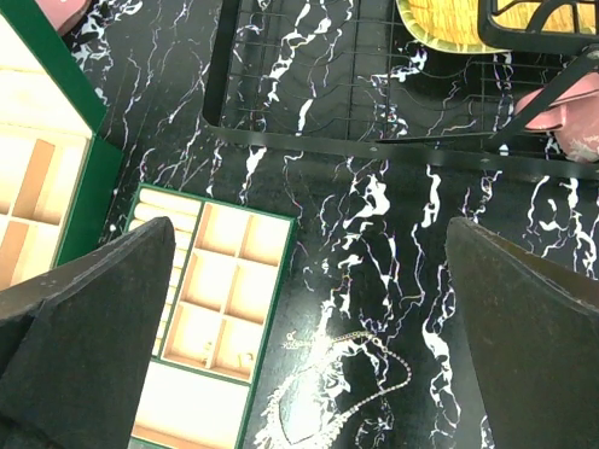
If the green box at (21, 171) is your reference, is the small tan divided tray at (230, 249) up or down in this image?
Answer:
down
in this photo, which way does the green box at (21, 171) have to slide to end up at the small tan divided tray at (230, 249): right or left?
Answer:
right
